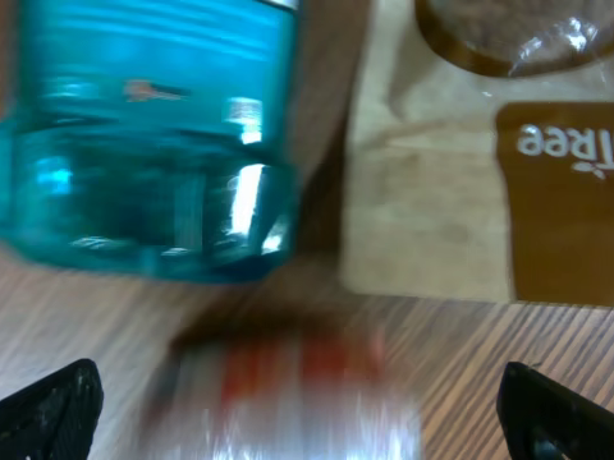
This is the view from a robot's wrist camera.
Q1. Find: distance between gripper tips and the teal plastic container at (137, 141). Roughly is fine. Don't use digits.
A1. seven centimetres

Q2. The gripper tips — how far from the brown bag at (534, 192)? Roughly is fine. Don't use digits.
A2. eight centimetres

